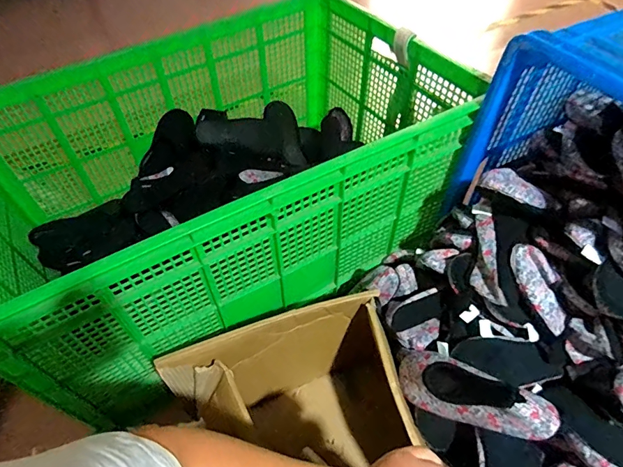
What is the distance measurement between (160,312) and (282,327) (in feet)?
0.760

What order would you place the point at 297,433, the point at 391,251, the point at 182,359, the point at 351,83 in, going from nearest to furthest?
the point at 182,359
the point at 297,433
the point at 391,251
the point at 351,83

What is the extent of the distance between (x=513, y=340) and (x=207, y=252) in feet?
1.908

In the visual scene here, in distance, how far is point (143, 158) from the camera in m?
1.131

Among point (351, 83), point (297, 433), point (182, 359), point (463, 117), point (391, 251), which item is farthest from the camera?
point (351, 83)

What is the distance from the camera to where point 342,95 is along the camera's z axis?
4.332 ft

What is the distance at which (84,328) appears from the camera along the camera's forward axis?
61.6cm

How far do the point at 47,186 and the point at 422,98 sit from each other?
102.7 cm

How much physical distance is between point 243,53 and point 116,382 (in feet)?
2.921

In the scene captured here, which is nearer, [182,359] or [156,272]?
[156,272]

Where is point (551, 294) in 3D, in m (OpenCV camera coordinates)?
(0.415, 0.108, 0.741)

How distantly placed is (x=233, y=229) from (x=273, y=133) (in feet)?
1.885

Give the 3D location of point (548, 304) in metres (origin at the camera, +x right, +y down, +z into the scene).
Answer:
(0.407, 0.125, 0.732)

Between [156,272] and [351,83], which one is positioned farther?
[351,83]

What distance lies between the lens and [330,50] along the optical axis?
1.243m

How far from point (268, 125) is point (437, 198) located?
1.727ft

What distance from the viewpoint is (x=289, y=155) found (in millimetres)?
1151

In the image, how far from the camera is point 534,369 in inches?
29.15

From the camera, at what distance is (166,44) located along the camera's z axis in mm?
989

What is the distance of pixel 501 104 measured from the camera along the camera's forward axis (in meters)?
0.765

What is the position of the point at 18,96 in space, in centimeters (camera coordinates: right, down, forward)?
(-65.3, -30.5, 85.9)

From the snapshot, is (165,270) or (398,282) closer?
(165,270)

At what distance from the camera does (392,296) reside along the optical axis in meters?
0.874
